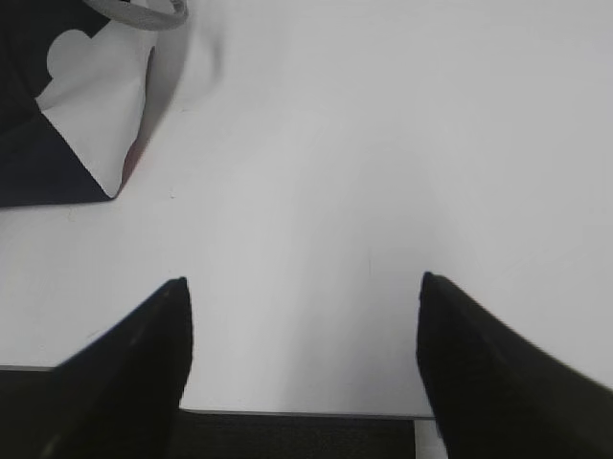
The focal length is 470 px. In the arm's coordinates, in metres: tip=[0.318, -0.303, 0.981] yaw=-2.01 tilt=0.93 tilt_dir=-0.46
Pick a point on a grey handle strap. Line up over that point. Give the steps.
Grey handle strap: pixel (137, 16)
Going straight down, the gripper lands at: (291, 407)
Error right in the picture ≈ -0.112 m
Error up in the picture ≈ 0.255 m
Picture right, in the arm's axes = (cos(yaw), sin(yaw)) = (cos(-2.01), sin(-2.01)) = (-0.425, -0.905)
Picture up, in the arm's axes = (-sin(yaw), cos(yaw)) = (0.905, -0.425)
Move = error right · picture right + error up · picture up = -0.112 · (-0.425, -0.905) + 0.255 · (0.905, -0.425) = (0.278, -0.007) m
Target = tip + move = (0.318, -0.303) + (0.278, -0.007) = (0.596, -0.310) m
Length of the move = √(0.278² + (-0.007)²) = 0.278 m
Already lined up (within 0.02 m)? 0.278 ≥ 0.02, so no
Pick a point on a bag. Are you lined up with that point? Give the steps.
Bag: pixel (75, 54)
Going straight down, the gripper lands at: (291, 407)
Error right in the picture ≈ -0.159 m
Error up in the picture ≈ 0.235 m
Picture right, in the arm's axes = (cos(yaw), sin(yaw)) = (cos(-2.01), sin(-2.01)) = (-0.425, -0.905)
Picture up, in the arm's axes = (-sin(yaw), cos(yaw)) = (0.905, -0.425)
Move = error right · picture right + error up · picture up = -0.159 · (-0.425, -0.905) + 0.235 · (0.905, -0.425) = (0.280, 0.044) m
Target = tip + move = (0.318, -0.303) + (0.280, 0.044) = (0.598, -0.259) m
Length of the move = √(0.280² + 0.044²) = 0.283 m
Lined up (within 0.02 m)? 0.283 ≥ 0.02, so no
